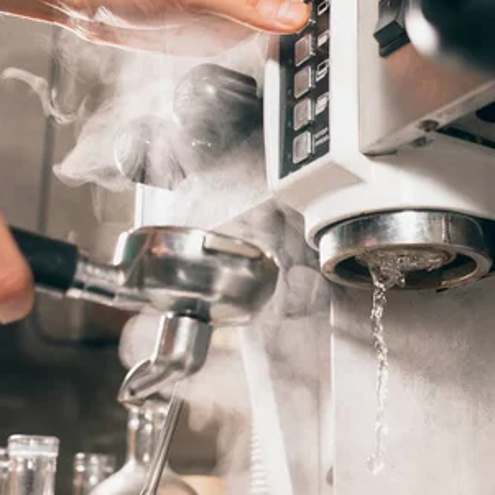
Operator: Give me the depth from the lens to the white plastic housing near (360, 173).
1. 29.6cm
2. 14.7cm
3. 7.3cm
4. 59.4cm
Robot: 4
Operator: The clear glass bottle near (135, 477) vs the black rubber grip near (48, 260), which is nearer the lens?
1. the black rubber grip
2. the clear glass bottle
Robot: 1
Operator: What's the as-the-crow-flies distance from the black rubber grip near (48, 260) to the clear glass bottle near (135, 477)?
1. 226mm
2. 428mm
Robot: 2
